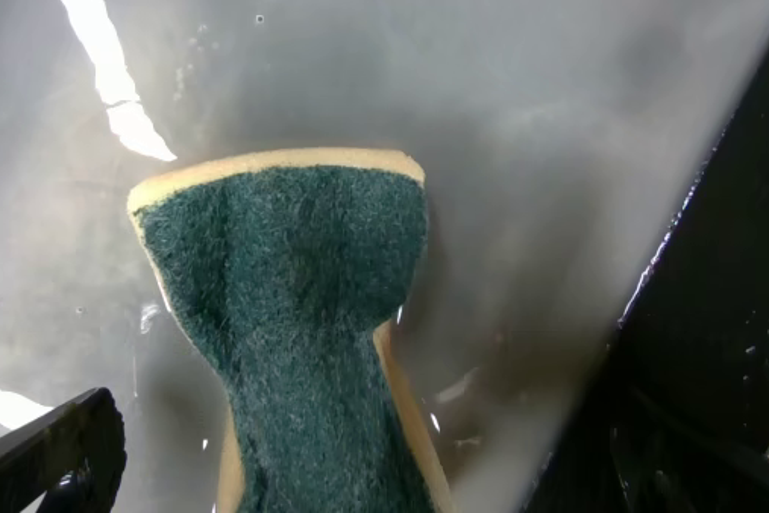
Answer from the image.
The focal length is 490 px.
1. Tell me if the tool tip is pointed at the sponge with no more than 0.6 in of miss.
nope
